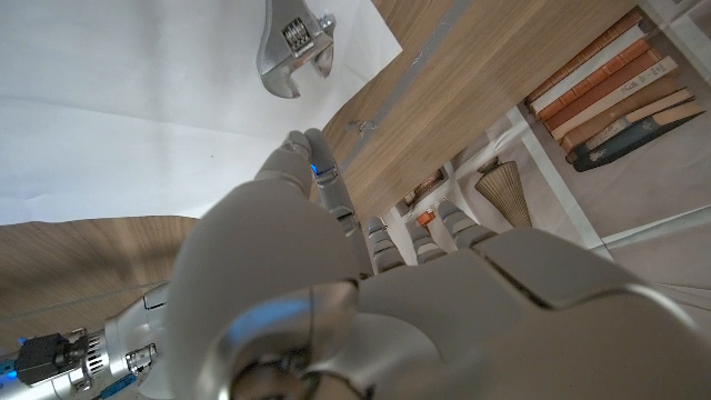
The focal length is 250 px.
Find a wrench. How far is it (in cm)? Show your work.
Pixel: (291, 47)
Opposite edges: (259, 47), (333, 52)
Apparent size = √((333 - 259)² + (52 - 47)²) = 74 px
Actual size ≈ 5.0 cm
Distance = focal length × actual size / apparent size = 250 × 5.0 / 74 = 16.9 cm
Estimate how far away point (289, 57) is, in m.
0.17
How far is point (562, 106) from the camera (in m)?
0.37
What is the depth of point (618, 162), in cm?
33.1
